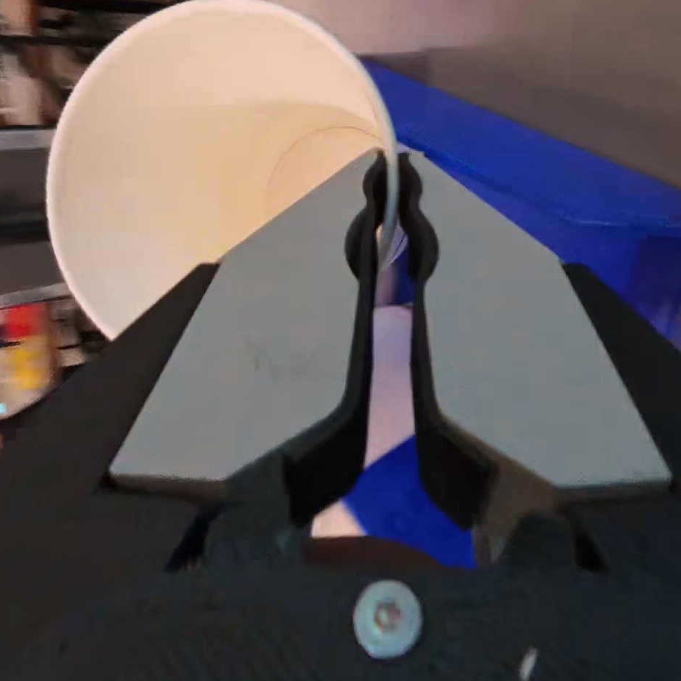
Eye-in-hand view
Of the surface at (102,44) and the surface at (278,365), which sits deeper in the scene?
The surface at (102,44), by depth.
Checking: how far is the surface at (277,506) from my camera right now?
About 7.2 cm from the camera.
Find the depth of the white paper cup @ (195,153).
About 16.7 cm.
